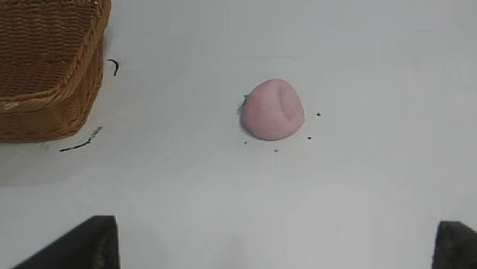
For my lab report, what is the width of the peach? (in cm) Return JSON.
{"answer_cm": 6.8}
